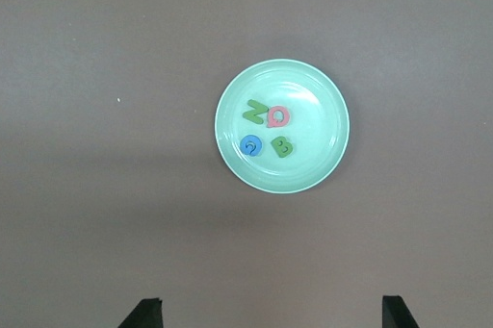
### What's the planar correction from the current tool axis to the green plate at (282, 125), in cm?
0.7 centimeters left, then 7.7 centimeters up.

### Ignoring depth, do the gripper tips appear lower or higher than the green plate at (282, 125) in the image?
Lower.

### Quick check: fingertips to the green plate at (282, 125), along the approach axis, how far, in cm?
41.1 centimeters.

